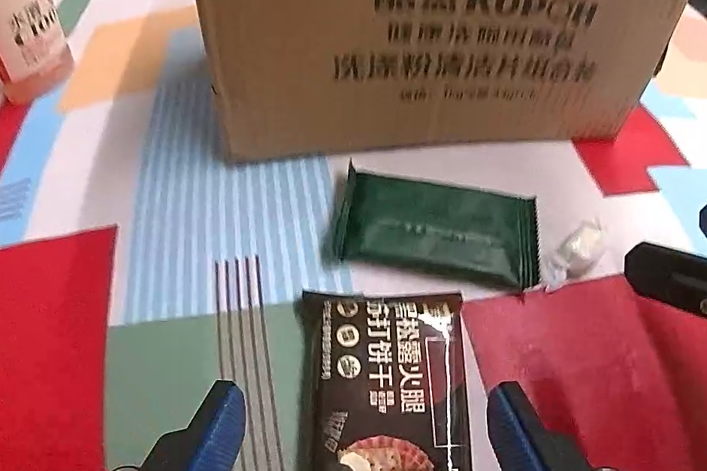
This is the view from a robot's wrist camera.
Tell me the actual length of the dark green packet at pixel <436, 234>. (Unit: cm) about 9.3 centimetres
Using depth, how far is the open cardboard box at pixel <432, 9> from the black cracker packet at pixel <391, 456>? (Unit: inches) about 6.6 inches
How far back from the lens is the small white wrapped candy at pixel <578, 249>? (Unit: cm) about 20.5 centimetres
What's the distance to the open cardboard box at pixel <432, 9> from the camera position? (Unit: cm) about 16.4 centimetres
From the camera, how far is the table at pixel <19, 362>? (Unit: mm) about 161 millimetres
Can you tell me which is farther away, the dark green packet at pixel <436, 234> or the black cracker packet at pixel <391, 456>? the dark green packet
